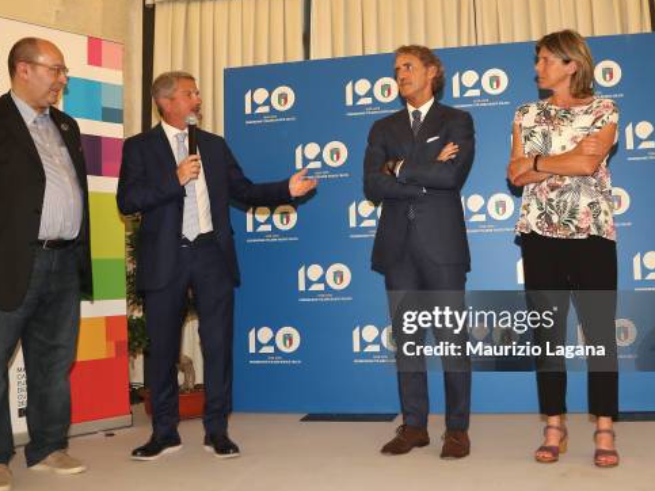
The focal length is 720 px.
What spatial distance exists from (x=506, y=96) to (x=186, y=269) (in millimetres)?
2198

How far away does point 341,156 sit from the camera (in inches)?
177

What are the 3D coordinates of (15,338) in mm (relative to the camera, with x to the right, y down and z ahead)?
(-1317, 392, 3033)

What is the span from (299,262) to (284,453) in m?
1.41

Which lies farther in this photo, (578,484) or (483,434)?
(483,434)

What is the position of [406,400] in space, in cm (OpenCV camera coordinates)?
(37, 72, 339)

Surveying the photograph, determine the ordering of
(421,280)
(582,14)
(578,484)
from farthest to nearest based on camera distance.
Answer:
(582,14)
(421,280)
(578,484)

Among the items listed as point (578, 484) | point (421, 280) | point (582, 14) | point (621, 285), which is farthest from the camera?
point (582, 14)

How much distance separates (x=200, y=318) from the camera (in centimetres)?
341

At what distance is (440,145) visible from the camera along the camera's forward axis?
11.1ft

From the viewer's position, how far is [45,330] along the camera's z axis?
3205 mm

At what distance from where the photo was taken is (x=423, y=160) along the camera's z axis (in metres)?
3.38

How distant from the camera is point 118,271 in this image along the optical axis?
4.26 meters

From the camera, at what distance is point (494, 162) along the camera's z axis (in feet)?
14.2

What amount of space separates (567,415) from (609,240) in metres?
1.45

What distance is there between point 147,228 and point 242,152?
1420 millimetres

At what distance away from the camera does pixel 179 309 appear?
340 centimetres

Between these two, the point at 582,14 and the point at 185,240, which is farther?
the point at 582,14

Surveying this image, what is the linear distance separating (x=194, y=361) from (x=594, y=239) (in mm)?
3662

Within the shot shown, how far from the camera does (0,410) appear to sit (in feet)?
9.75

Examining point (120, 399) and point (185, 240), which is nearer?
point (185, 240)

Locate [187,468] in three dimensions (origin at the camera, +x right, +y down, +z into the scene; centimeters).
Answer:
(-61, 97, 314)

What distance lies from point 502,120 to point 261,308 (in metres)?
1.87
